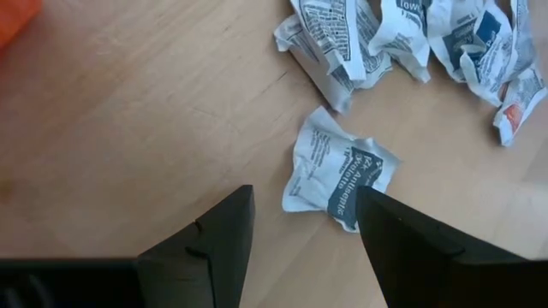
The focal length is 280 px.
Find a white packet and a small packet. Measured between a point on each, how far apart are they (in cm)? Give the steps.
White packet: pixel (341, 162), depth ≈ 11.9 cm
Small packet: pixel (526, 92), depth ≈ 17.1 cm
Offset in the image plane ≈ 13.4 cm
Depth offset = 17.1 - 11.9 = 5.2 cm
Total distance = √(offset in the image plane² + depth offset²) = √(13.4² + 5.2²) = 14.4 cm
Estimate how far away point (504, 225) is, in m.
0.175
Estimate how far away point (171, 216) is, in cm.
9.7
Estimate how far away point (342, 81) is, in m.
0.115
